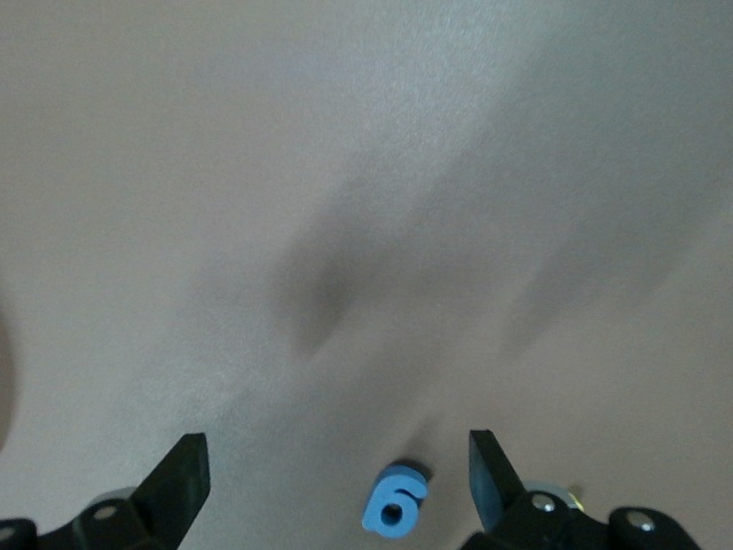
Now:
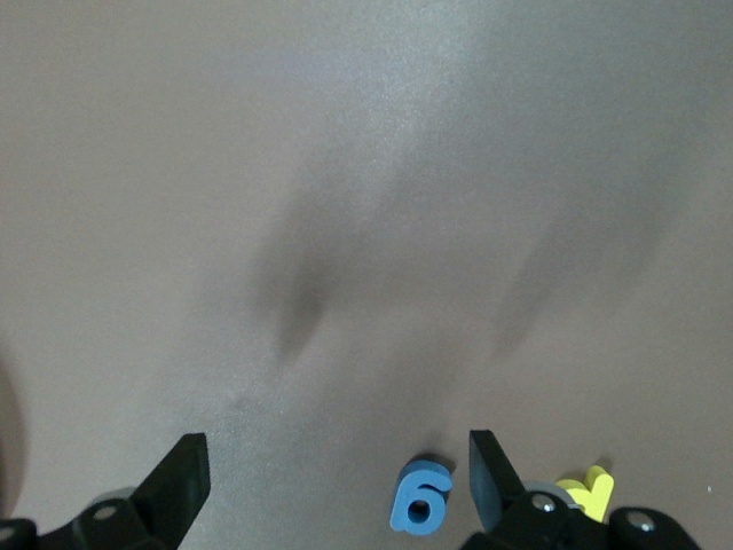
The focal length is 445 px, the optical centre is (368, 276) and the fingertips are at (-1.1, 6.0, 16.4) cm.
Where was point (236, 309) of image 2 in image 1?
[240, 296]
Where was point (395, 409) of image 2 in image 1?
[383, 412]
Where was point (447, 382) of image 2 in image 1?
[444, 385]
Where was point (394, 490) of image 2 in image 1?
[370, 492]
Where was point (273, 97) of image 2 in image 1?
[305, 95]
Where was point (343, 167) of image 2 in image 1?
[364, 172]
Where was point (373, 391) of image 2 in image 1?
[369, 391]
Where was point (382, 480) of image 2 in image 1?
[360, 480]
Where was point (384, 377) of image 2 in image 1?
[382, 377]
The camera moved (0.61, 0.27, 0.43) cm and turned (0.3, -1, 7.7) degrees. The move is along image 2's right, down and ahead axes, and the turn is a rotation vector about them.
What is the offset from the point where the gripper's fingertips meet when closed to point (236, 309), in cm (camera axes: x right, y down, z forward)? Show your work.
In image 1: (240, 296)
Lens distortion: small
Without the rotation = (240, 296) rotated by (-0.3, 1, -7.7) degrees = (252, 315)
Shift in x = 252 - 236 = 16 px
Pixels from centre = 252 - 368 = -116 px
Depth = (focal length * move right - pixels from centre * move ahead) / shift = (445 * 0.61 - (-116) * 0.43) / 16 = (271.45 - (-49.88)) / 16 = 321.33 / 16 = 20.1 cm
Right of the camera = (x - centre x) * depth / focal length = (236 - 368) * 20.1 / 445 = -6.0 cm
Down from the camera = (y - centre y) * depth / focal length = (309 - 276) * 20.1 / 445 = 1.5 cm
From the fingertips = (right, down, depth) - fingertips = (-6.0, 1.5, 20.1) - (-1.1, 6.0, 16.4) = (-4.9, -4.5, 3.7) cm
Is that point where the fingertips would close? no
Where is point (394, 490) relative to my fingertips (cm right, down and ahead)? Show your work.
In image 1: (370, 492)
Lens distortion: small
Without the rotation = (370, 492) rotated by (-0.3, 1, -7.7) degrees = (407, 492)
Shift in x = 407 - 394 = 13 px
Pixels from centre = 407 - 368 = 39 px
Depth = (focal length * move right - pixels from centre * move ahead) / shift = (445 * 0.61 - 39 * 0.43) / 13 = (271.45 - 16.77) / 13 = 254.68 / 13 = 19.6 cm
Right of the camera = (x - centre x) * depth / focal length = (394 - 368) * 19.6 / 445 = 1.1 cm
Down from the camera = (y - centre y) * depth / focal length = (490 - 276) * 19.6 / 445 = 9.4 cm
From the fingertips = (right, down, depth) - fingertips = (1.1, 9.4, 19.6) - (-1.1, 6.0, 16.4) = (2.2, 3.4, 3.2) cm
Is that point where the fingertips would close? no
